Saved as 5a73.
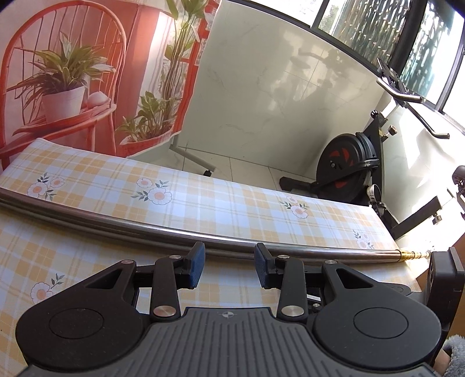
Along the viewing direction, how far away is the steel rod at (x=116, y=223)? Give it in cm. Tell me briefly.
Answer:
It's roughly 23.3 centimeters from the lens.
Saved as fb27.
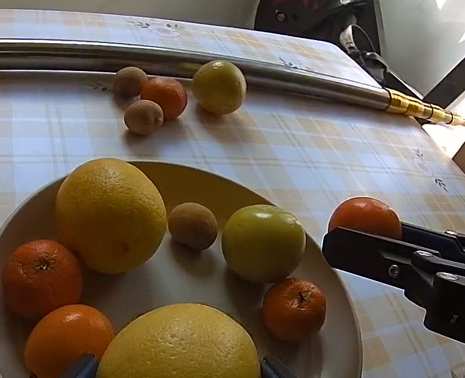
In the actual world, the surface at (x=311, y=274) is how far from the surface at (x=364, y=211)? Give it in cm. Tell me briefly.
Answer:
Around 7.4 centimeters.
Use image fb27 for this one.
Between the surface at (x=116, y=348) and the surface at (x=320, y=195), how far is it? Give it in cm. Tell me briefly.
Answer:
Approximately 26.9 centimeters.
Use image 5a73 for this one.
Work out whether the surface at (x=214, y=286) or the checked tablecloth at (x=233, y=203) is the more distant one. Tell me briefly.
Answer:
The checked tablecloth at (x=233, y=203).
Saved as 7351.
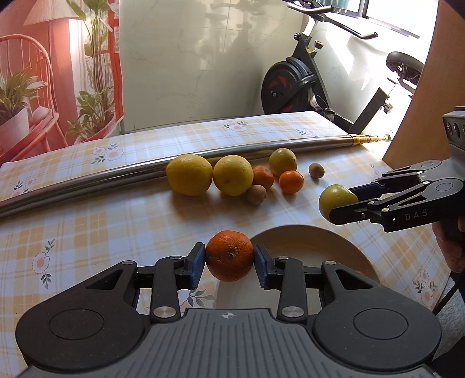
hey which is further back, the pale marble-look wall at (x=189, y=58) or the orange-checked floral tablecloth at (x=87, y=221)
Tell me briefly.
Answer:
The pale marble-look wall sits farther back.
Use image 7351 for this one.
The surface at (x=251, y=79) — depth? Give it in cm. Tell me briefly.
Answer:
140.8 centimeters.
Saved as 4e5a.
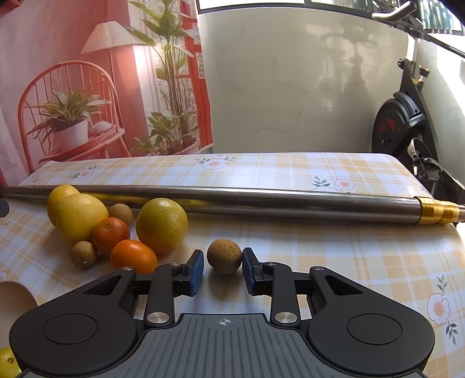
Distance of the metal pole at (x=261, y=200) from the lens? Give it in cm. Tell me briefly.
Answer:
About 19.7 centimeters from the camera.
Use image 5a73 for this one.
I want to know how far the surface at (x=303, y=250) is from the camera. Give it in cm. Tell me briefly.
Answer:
Roughly 29.7 centimeters from the viewpoint.
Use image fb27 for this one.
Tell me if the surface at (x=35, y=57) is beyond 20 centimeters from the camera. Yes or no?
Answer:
Yes.
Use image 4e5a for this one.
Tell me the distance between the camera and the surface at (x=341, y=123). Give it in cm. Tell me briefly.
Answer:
Close to 108.8 centimeters.
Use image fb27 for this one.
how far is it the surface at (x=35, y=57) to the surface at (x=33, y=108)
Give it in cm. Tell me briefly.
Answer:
~5.5 centimeters
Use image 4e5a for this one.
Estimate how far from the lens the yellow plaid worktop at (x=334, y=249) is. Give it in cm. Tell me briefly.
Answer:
That's 16.6 centimeters.
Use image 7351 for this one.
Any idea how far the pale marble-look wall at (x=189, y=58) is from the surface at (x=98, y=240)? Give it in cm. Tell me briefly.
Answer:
approx 128.3 centimeters
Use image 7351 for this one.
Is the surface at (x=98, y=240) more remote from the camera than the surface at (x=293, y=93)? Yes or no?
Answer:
No.
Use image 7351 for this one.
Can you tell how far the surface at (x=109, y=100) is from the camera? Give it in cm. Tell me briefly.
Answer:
The surface at (x=109, y=100) sits about 86.0 centimeters away.
